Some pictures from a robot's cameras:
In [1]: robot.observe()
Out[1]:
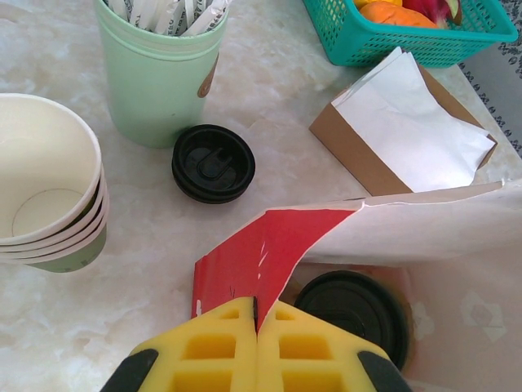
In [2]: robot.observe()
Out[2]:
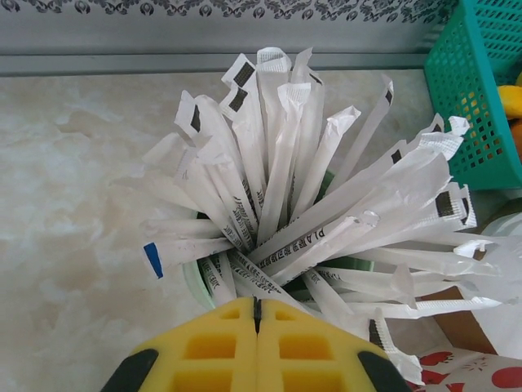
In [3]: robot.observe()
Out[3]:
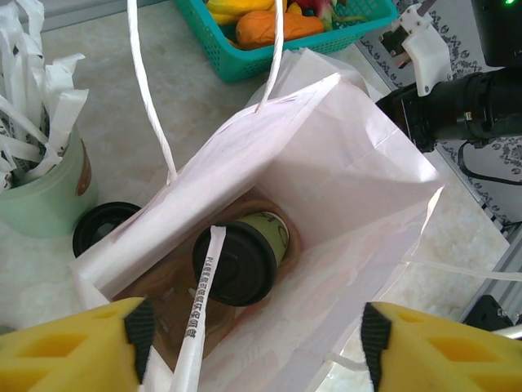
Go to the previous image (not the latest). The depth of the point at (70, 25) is 32.0 centimeters.
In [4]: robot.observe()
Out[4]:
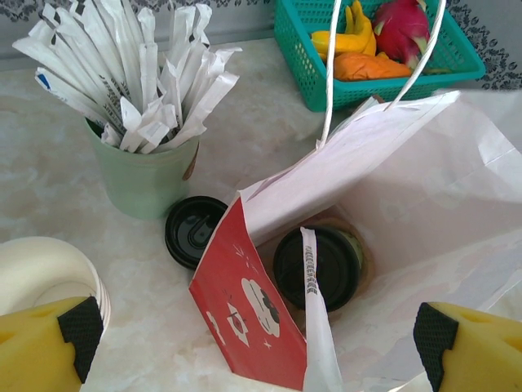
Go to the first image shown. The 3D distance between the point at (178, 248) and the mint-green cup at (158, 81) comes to 16.2 centimeters.
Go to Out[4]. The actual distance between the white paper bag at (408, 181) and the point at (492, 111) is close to 9.7 centimeters.
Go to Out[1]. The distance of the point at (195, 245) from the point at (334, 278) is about 15.4 centimeters.
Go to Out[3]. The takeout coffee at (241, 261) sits 30.5 centimeters from the camera.
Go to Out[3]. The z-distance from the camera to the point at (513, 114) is 24.8 centimeters.
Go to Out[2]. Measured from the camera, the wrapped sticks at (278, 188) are 16.3 centimeters away.
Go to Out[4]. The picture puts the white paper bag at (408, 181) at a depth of 31.7 centimeters.
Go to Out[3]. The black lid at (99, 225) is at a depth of 36.9 centimeters.
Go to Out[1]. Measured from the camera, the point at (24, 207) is 25.4 centimeters away.
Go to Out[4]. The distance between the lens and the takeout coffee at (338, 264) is 31.0 centimeters.
